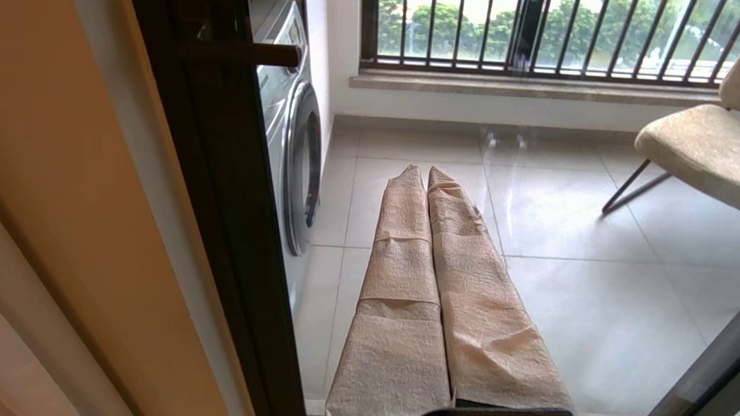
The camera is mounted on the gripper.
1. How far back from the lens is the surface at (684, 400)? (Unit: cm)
98.9
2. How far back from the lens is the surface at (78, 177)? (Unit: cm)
54.0
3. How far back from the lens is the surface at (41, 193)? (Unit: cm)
56.4
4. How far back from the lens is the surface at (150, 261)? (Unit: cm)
61.9
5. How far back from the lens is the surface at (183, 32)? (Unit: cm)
49.3
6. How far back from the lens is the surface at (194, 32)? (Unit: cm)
48.8
